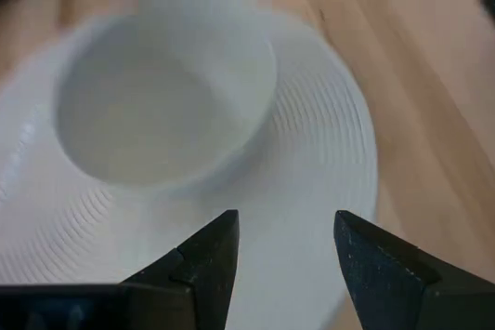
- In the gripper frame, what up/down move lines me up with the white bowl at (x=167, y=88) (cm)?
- Shift 3.2 cm up.
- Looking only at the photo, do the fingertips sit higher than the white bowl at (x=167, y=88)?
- No.
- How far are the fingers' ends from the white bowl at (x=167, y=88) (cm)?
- About 21.1 cm from the white bowl at (x=167, y=88).
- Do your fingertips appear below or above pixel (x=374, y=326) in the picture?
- In the picture, the fingertips are above pixel (x=374, y=326).
